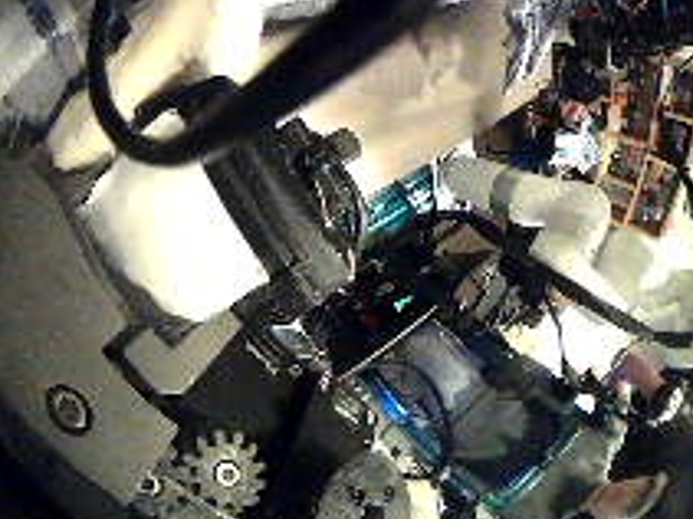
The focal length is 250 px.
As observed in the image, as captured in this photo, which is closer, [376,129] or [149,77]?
[149,77]

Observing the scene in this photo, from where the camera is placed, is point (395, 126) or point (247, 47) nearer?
point (247, 47)

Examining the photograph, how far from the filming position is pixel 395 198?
453 millimetres

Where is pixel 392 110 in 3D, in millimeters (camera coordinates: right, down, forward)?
(53, -170, 248)

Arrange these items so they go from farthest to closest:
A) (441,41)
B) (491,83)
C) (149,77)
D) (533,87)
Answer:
(533,87) > (491,83) > (441,41) > (149,77)

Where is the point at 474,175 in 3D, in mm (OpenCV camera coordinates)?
(239, -144, 407)

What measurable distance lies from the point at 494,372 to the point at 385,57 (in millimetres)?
835

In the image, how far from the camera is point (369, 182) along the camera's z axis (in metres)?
0.29

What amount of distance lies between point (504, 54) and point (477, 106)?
0.13m

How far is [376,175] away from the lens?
0.29 meters

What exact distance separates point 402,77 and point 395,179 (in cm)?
13.0

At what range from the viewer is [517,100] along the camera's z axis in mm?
354

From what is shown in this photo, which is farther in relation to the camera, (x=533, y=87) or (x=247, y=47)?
(x=533, y=87)

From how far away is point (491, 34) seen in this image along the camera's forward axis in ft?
0.79

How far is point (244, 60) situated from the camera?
15.5 cm

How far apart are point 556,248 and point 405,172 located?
0.27 meters

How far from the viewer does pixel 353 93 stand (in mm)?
215

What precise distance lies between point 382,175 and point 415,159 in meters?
0.06

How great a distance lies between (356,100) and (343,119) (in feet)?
0.09

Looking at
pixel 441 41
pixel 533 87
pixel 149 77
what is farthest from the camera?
pixel 533 87

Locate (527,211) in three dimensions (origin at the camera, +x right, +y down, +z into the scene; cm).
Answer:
(29.2, -5.9, 34.0)

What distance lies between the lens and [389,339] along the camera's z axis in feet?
1.35

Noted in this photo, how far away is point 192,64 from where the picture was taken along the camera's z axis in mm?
139
